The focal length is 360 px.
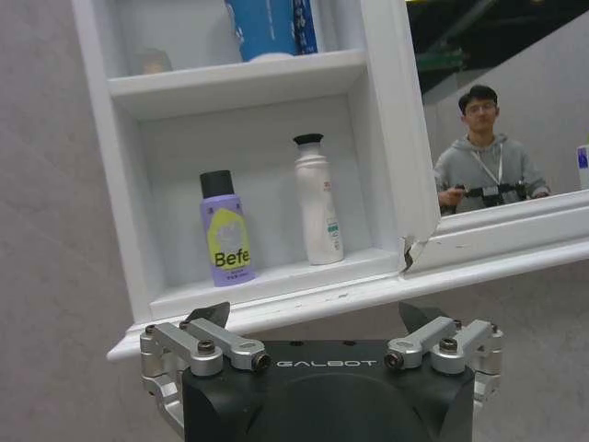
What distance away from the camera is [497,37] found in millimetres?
427

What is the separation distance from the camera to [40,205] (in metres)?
0.431

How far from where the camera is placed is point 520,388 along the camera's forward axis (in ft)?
1.688

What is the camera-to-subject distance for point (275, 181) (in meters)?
0.466

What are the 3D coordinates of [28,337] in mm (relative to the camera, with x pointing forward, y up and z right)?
(432, -134, -321)

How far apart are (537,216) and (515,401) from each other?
0.297 metres

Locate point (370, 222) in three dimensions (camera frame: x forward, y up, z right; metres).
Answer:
(0.464, 0.005, 0.096)

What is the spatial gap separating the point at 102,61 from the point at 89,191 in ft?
0.538

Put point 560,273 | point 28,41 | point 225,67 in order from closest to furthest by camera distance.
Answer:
point 225,67, point 28,41, point 560,273

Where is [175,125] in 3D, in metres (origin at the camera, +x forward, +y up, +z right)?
(0.447, 0.124, -0.149)

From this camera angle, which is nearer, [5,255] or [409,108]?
[409,108]

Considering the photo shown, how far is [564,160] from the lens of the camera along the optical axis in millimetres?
423

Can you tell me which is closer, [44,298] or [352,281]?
[352,281]

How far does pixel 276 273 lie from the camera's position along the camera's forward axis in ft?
1.323

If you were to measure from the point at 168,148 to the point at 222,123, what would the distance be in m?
0.073

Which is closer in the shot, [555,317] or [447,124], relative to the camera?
[447,124]

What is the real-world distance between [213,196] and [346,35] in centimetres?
24.8

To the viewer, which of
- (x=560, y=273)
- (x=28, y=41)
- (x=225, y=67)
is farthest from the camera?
(x=560, y=273)

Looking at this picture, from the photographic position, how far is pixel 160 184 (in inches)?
17.50

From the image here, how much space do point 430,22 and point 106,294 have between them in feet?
1.630

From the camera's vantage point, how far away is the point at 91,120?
43.4cm

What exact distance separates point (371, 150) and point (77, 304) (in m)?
0.398

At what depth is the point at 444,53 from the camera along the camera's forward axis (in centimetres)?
40.5
